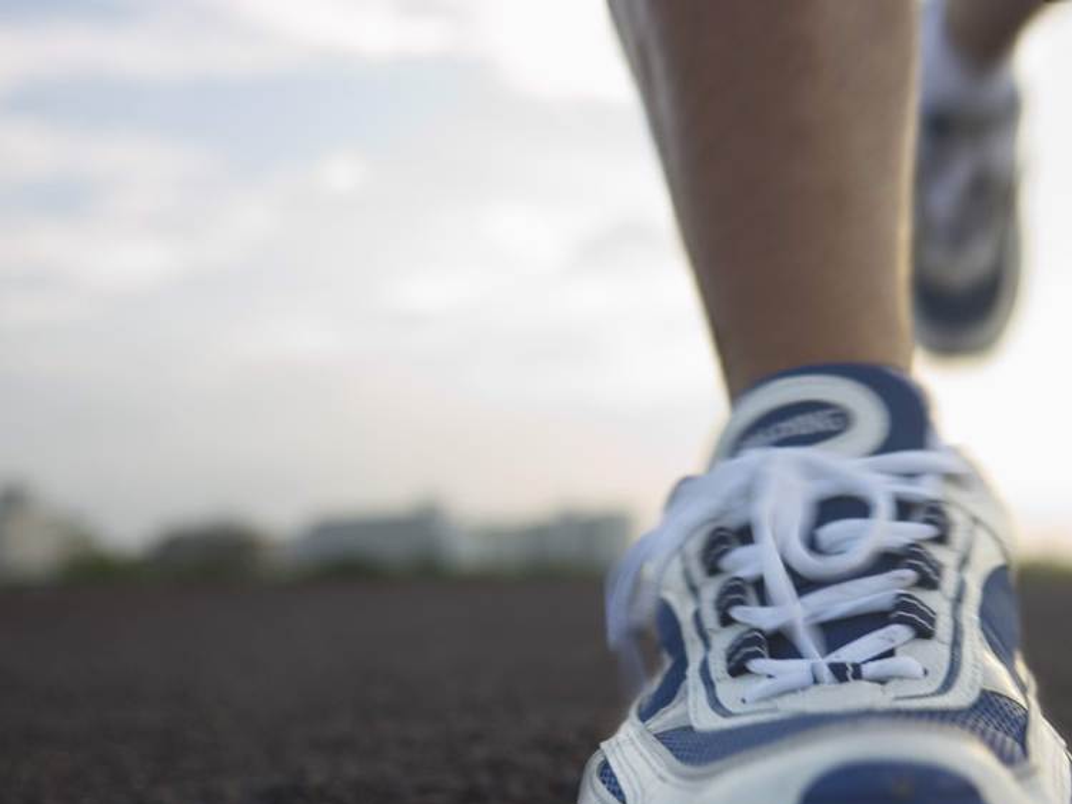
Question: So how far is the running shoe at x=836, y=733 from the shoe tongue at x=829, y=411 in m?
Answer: 0.116

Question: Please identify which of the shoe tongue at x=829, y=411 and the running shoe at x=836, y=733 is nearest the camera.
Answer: running shoe

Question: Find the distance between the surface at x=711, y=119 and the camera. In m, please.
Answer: 0.482

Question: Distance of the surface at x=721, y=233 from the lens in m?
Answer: 0.485

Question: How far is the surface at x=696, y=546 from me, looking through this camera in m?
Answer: 0.472

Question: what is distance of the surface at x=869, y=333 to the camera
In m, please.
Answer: 0.485

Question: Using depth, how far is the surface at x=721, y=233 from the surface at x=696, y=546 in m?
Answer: 0.085

